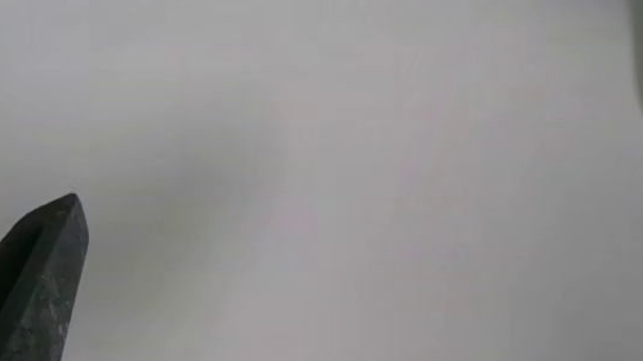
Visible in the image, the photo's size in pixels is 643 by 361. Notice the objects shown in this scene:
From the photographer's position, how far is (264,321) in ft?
0.84

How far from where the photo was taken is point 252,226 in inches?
10.25

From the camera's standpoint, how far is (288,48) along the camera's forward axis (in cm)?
27.0

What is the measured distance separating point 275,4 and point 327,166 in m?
0.06

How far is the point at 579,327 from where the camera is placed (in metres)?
0.26

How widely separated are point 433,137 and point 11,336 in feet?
0.65

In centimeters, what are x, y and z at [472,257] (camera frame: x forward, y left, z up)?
(26.4, -5.2, -2.7)

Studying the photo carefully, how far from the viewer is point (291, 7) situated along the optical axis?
0.893 ft

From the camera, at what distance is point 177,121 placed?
26.4 centimetres

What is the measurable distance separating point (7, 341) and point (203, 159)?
0.18 metres

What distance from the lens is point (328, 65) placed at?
270mm

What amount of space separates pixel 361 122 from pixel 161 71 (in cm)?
7.1

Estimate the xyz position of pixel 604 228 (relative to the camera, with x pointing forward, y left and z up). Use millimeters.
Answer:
(268, -99, -17)

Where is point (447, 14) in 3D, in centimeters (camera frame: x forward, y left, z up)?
(27.5, -4.4, 5.8)

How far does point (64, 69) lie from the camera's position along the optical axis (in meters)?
0.26

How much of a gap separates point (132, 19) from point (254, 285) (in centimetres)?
10.0

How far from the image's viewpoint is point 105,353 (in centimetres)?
25.1

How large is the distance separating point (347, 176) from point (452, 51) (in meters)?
0.06
